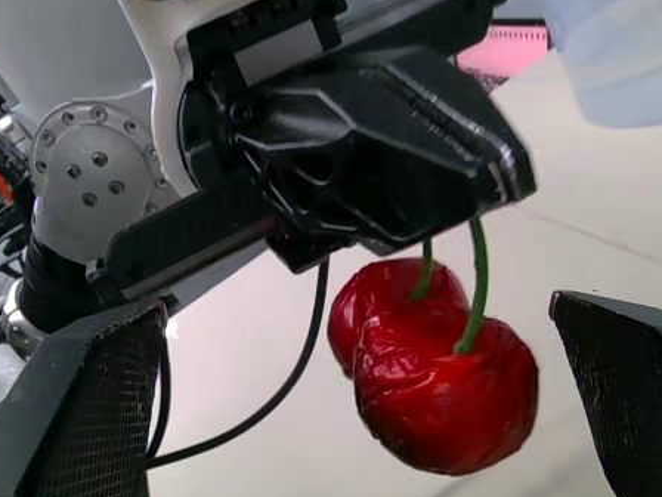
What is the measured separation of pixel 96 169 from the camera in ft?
0.684

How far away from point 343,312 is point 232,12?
0.260ft

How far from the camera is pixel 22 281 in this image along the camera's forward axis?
24.4 cm

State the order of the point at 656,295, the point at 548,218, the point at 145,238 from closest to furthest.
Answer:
the point at 145,238
the point at 656,295
the point at 548,218

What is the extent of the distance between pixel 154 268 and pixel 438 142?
0.071 m

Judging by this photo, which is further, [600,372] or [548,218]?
[548,218]

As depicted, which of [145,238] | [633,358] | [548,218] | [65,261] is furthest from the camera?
[548,218]

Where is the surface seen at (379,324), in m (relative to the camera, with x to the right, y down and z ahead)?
(0.007, 0.012, 0.089)

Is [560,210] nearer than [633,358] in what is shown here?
No

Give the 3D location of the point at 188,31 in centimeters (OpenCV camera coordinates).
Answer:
(-3.3, -4.9, 13.2)

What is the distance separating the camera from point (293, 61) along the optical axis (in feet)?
0.447

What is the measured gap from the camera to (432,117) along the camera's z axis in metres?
0.078

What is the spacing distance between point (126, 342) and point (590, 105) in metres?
0.563

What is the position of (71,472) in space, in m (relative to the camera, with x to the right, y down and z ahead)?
(-0.029, 0.025, 0.062)

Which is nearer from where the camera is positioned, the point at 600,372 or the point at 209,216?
the point at 600,372

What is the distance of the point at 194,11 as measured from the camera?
132 mm

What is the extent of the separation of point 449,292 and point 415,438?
24 millimetres

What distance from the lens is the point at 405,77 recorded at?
0.270ft

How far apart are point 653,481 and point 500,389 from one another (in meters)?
0.023

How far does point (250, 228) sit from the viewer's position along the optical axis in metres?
0.126

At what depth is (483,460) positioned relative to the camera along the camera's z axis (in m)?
0.077

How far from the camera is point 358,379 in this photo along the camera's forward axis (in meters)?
0.088

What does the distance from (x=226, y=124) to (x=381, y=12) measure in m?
0.048
